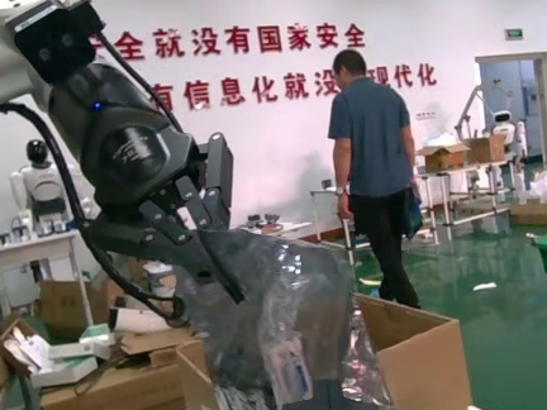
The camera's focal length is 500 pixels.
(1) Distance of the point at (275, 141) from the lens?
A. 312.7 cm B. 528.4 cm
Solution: B
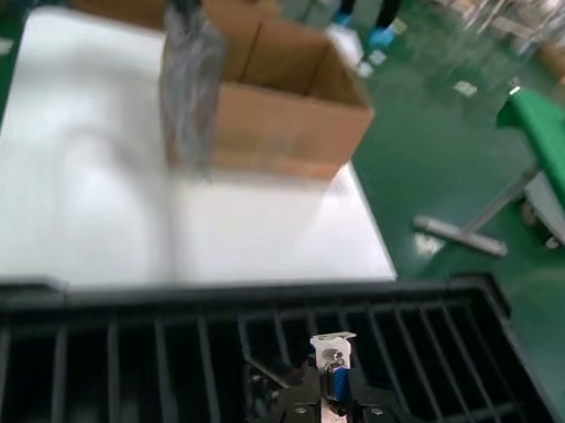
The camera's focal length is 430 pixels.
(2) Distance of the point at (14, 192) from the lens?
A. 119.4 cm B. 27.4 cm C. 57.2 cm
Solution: C
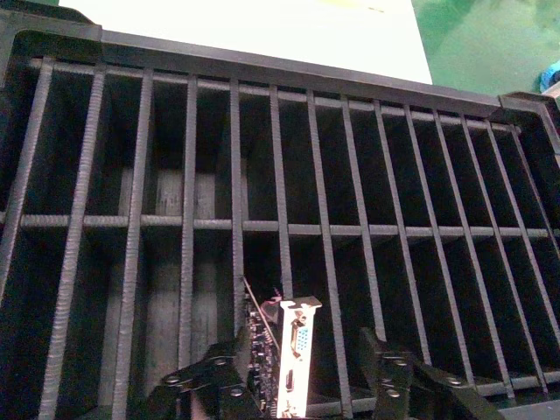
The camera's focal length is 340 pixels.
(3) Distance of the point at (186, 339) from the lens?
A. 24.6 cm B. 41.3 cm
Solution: A
